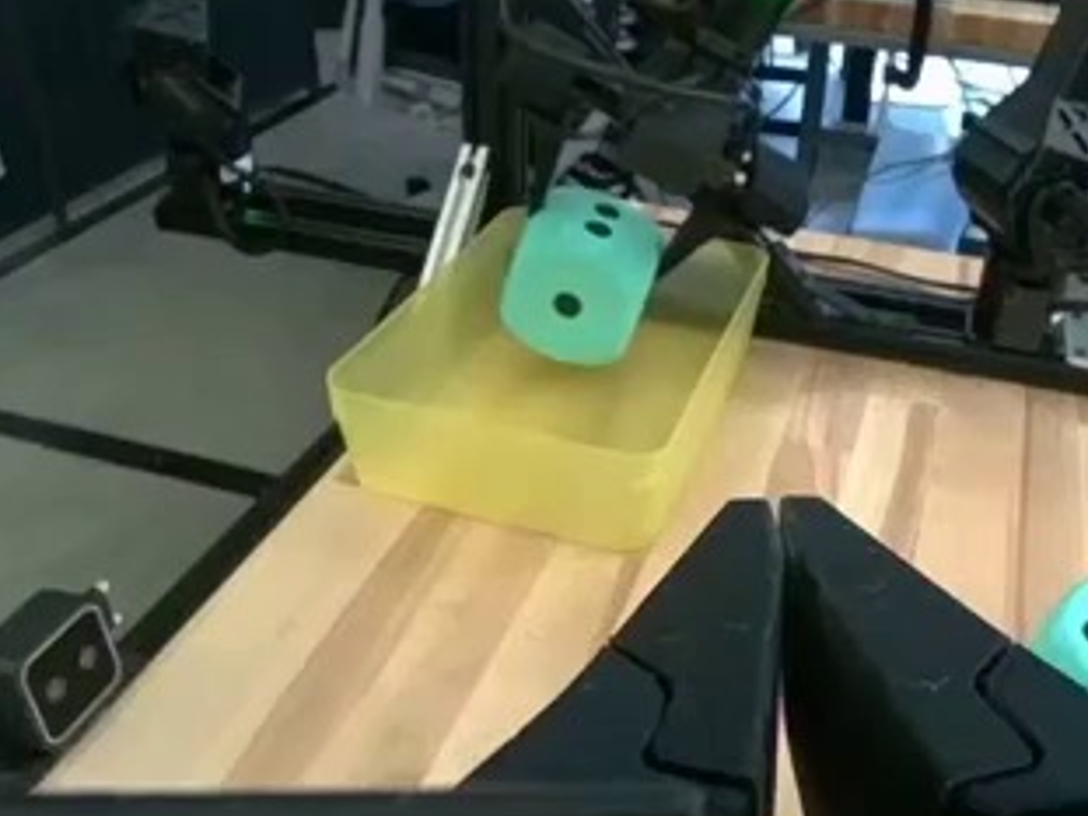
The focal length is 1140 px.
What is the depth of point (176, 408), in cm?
224.4
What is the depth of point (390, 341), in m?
0.649
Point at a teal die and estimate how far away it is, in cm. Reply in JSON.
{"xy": [592, 246], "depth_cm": 65.8}
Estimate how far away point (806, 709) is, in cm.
9.1
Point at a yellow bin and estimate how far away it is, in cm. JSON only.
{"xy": [530, 443], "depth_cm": 55.8}
